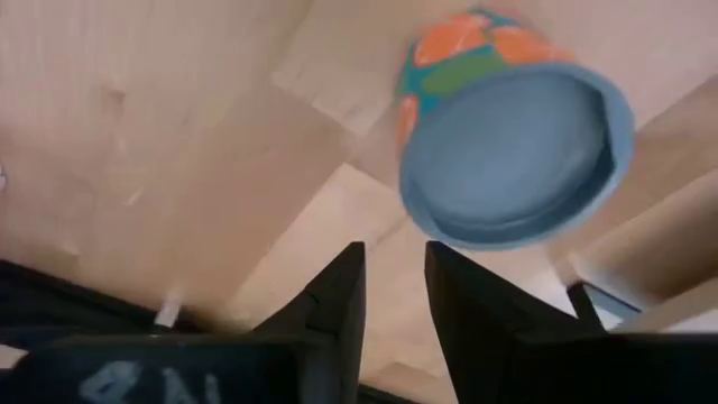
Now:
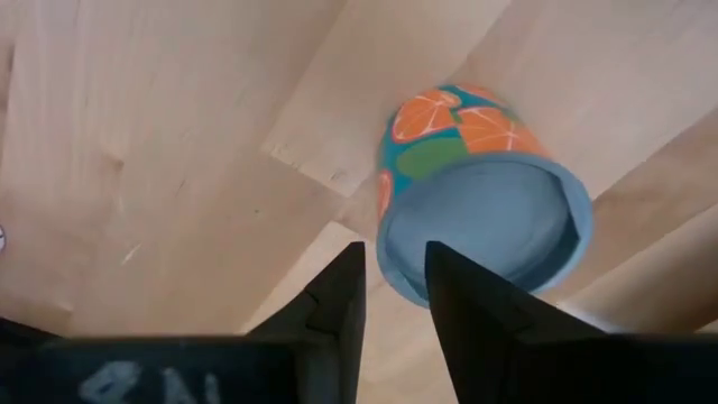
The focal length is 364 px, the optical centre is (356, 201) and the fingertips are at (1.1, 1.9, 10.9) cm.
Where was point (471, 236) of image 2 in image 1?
[496, 167]
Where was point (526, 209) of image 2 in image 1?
[556, 136]
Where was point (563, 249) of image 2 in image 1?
[595, 181]
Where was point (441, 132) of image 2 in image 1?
[472, 50]
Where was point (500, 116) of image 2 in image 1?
[536, 34]
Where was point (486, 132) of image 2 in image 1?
[524, 45]
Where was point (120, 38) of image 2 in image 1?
out of view
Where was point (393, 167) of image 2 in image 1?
[418, 91]
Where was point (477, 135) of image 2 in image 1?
[514, 47]
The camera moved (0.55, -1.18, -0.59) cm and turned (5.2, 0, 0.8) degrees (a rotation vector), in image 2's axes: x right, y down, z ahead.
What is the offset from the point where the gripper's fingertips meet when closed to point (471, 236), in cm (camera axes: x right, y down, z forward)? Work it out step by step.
In image 1: (496, 167)
Lens distortion: small
Without the rotation = (496, 167) rotated by (-5.2, 0, -0.8) degrees = (495, 198)
Shift in y = 198 - 236 = -38 px
Pixels from centre = 198 - 201 = -3 px
Depth = (focal length * move down - pixels from centre * move ahead) / shift = (364 * (-1.18) - (-3) * (-0.59)) / (-38) = (-429.52 - 1.77) / (-38) = -431.29 / (-38) = 11.3 cm
Right of the camera = (x - centre x) * depth / focal length = (471 - 356) * 11.3 / 364 = 3.6 cm
Down from the camera = (y - centre y) * depth / focal length = (236 - 201) * 11.3 / 364 = 1.1 cm
From the fingertips = (right, down, depth) - fingertips = (3.6, 1.1, 11.3) - (1.1, 1.9, 10.9) = (2.5, -0.8, 0.4) cm
Is that point where the fingertips would close? maybe
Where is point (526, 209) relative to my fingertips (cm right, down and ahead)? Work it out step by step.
In image 1: (556, 136)
Lens distortion: small
Without the rotation = (556, 136) rotated by (-5.2, 0, -0.8) degrees = (553, 167)
Shift in y = 167 - 209 = -42 px
Pixels from centre = 167 - 201 = -34 px
Depth = (focal length * move down - pixels from centre * move ahead) / shift = (364 * (-1.18) - (-34) * (-0.59)) / (-42) = (-429.52 - 20.06) / (-42) = -449.58 / (-42) = 10.7 cm
Right of the camera = (x - centre x) * depth / focal length = (526 - 356) * 10.7 / 364 = 5.0 cm
Down from the camera = (y - centre y) * depth / focal length = (209 - 201) * 10.7 / 364 = 0.2 cm
From the fingertips = (right, down, depth) - fingertips = (5.0, 0.2, 10.7) - (1.1, 1.9, 10.9) = (3.9, -1.7, -0.2) cm
Is that point where the fingertips would close? maybe
